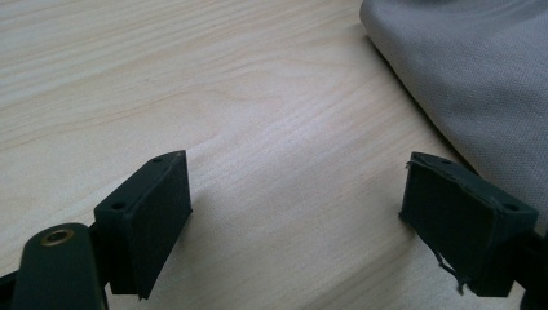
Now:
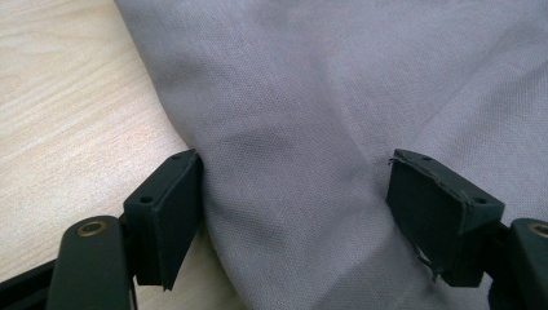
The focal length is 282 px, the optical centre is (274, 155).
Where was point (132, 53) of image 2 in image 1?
[379, 79]
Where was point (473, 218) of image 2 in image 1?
on the gripper
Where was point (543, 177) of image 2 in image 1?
out of view
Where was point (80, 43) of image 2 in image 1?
[327, 68]
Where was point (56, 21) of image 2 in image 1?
[298, 48]
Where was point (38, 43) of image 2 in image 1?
[288, 67]
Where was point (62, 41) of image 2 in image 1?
[310, 66]
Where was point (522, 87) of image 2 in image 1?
out of view
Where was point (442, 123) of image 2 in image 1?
out of view
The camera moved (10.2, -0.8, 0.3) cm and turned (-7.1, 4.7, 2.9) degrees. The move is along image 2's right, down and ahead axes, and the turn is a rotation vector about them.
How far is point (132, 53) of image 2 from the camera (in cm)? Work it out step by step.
In image 1: (379, 79)
Lens distortion: small
Without the rotation = (379, 79) rotated by (7.1, -4.7, -2.9) degrees = (352, 38)
Disparity in x = 352 - 132 = 220 px
Pixels from centre = 352 - 274 = 78 px
Depth = (focal length * move right - pixels from centre * move ahead) / disparity = (282 * 10.2 - 78 * 0.3) / 220 = (2876.4 - 23.4) / 220 = 2853 / 220 = 13.0 cm
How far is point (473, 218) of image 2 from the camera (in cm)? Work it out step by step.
In image 1: it moves with the camera, so can't triangulate
Estimated depth ~ 6.3 cm
